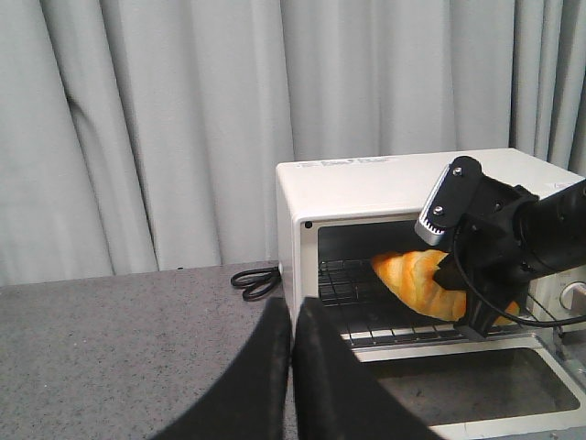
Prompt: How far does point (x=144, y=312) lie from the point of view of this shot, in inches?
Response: 25.9

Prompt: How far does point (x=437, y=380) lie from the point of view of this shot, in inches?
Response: 20.2

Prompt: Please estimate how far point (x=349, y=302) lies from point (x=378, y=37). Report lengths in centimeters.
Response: 42.0

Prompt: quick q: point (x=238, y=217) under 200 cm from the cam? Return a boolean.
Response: true

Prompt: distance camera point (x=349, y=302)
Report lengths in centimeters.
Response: 59.2

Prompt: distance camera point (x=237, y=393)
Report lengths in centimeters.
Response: 7.0

